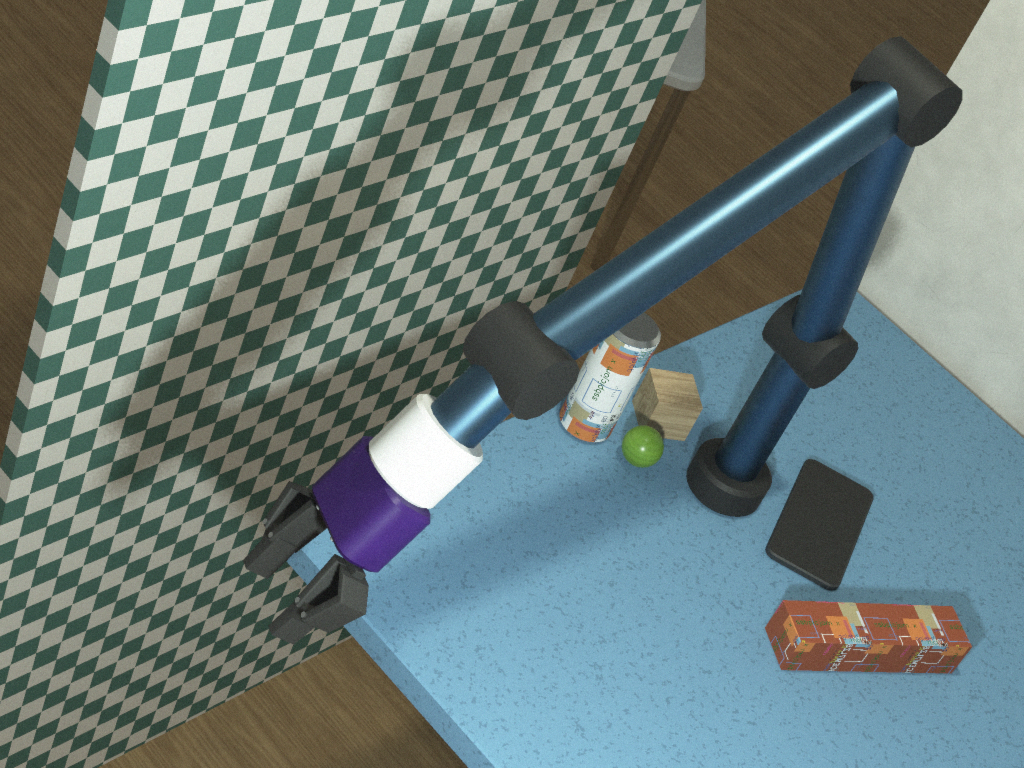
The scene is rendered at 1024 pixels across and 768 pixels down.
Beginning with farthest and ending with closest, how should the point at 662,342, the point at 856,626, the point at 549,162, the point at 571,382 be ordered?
1. the point at 662,342
2. the point at 549,162
3. the point at 856,626
4. the point at 571,382

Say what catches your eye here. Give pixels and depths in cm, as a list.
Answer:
- phone (820, 524): 182.9 cm
- box (867, 637): 168.9 cm

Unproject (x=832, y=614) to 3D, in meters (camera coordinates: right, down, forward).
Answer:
(0.283, 0.203, 1.695)

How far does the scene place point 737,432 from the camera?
1768mm

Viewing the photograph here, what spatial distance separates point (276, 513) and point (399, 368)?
865 mm

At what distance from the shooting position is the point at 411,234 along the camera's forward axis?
6.904ft

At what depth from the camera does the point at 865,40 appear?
15.378ft

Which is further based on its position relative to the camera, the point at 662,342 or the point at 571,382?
the point at 662,342

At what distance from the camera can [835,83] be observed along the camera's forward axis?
4482 mm

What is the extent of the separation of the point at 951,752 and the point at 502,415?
0.583m

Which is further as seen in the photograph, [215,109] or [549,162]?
[549,162]

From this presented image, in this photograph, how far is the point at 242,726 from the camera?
2.627 meters

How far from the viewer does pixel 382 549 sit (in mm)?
1384

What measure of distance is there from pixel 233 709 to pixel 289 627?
1.288m

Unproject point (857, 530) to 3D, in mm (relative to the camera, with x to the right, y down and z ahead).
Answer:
(331, 140, 1841)

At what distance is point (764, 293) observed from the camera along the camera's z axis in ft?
12.391

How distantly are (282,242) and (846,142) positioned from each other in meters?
0.697

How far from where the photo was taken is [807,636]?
1.665 m
